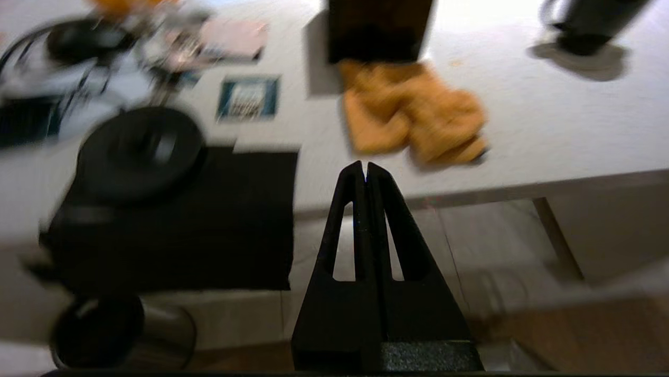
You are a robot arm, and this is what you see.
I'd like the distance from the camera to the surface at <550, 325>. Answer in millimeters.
1078 millimeters, roughly.
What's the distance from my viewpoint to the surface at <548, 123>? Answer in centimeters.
Estimated at 39.1 centimeters.
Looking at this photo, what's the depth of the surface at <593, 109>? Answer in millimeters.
399 millimeters or so.
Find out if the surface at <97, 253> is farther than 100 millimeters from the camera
yes
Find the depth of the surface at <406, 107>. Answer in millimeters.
The depth is 370 millimeters.
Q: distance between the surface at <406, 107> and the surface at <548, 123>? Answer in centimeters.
That's roughly 17.0 centimeters.
